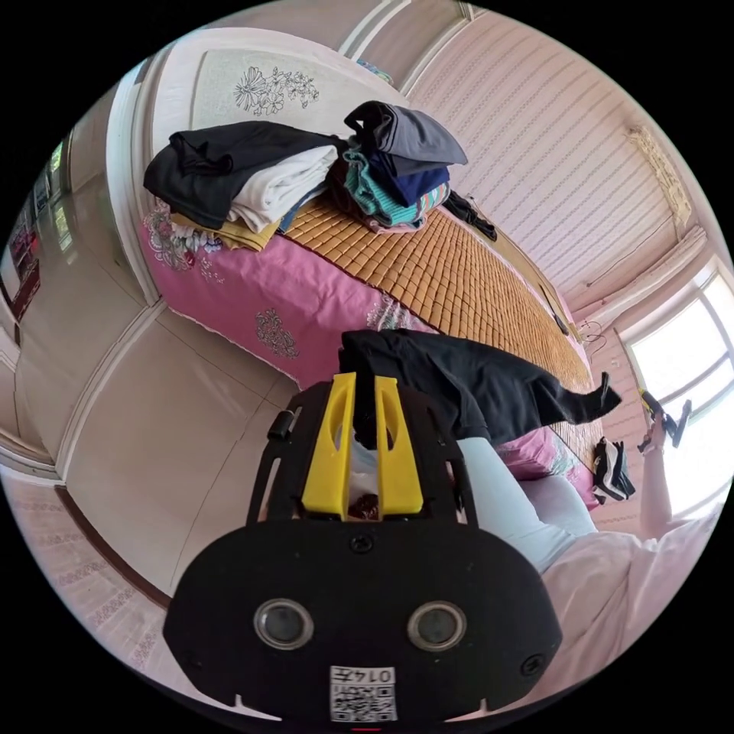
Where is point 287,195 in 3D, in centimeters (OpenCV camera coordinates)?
(-14.9, -32.2, 29.2)

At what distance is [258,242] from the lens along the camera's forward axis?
1.033 feet

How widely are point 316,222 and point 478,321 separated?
479 mm

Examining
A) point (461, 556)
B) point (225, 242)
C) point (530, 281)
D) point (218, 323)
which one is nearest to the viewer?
point (461, 556)

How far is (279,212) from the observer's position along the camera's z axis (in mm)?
295

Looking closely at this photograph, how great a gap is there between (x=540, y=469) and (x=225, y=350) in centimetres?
118.5

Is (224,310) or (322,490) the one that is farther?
(224,310)

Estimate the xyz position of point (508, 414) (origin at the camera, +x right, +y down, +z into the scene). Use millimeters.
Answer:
(315, 93, 424)

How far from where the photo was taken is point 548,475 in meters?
0.52

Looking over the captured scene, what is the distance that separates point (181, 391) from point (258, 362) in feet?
1.05

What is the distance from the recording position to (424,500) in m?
0.06

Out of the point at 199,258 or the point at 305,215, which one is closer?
the point at 199,258

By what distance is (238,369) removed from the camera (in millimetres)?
726

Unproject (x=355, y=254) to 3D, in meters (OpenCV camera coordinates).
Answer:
(-0.031, -0.258, 0.424)

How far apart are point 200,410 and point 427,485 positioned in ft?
2.73

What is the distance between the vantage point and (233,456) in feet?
2.01

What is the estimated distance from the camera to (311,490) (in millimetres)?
64

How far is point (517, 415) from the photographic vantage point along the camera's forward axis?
433 mm

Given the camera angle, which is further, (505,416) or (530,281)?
(530,281)

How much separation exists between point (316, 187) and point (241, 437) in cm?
78.1

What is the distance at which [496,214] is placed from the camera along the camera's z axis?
1507 millimetres

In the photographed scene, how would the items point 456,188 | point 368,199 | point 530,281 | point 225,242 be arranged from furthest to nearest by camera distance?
point 456,188 → point 530,281 → point 368,199 → point 225,242

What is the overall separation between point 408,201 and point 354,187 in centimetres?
12.9
